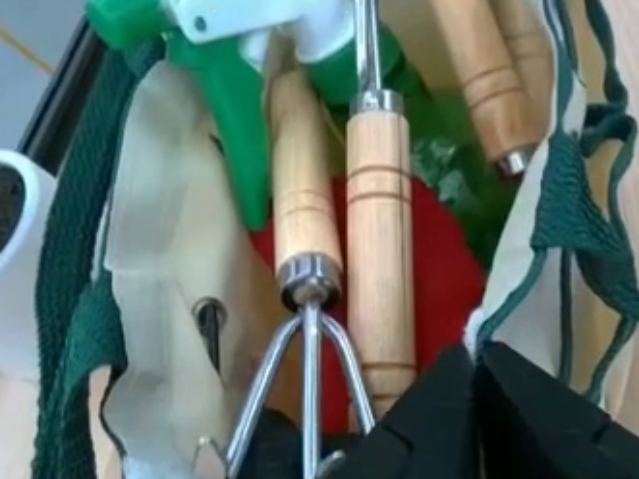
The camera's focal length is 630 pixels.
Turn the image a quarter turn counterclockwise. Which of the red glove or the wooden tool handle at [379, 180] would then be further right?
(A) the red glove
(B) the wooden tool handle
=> A
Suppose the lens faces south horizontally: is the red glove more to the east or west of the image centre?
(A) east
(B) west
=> B
